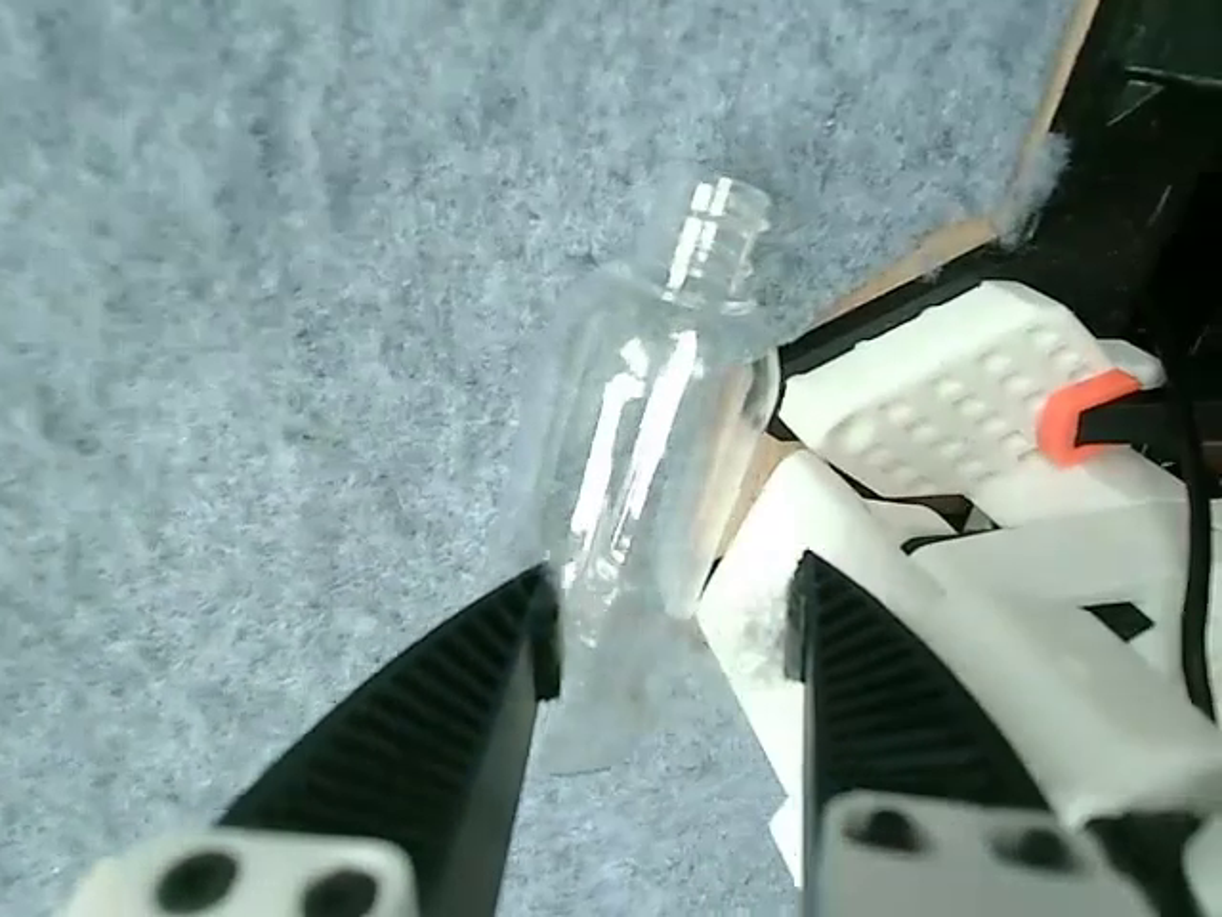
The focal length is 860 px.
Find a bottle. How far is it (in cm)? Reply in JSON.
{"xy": [663, 402], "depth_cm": 16.8}
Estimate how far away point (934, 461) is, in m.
0.179
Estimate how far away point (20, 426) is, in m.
0.145
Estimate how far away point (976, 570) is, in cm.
14.9
